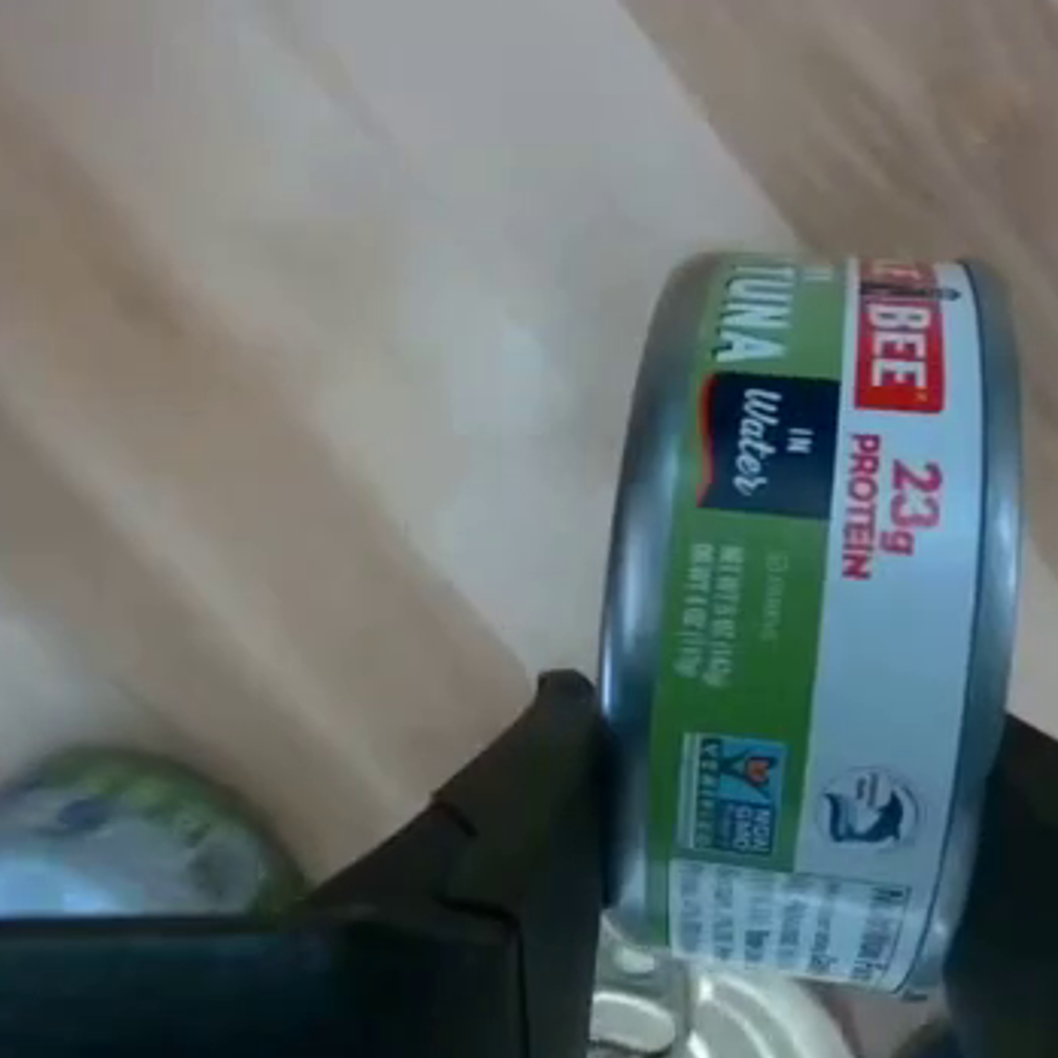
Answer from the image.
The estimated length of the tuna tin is 6.7 cm.
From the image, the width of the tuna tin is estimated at 3.3 cm.
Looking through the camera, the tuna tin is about 7.8 cm away.
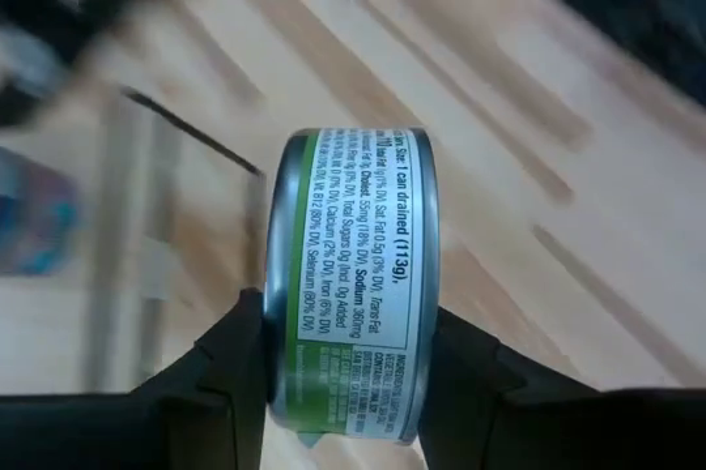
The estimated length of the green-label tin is 7.0 cm.
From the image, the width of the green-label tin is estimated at 3.3 cm.
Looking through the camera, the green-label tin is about 8.0 cm away.
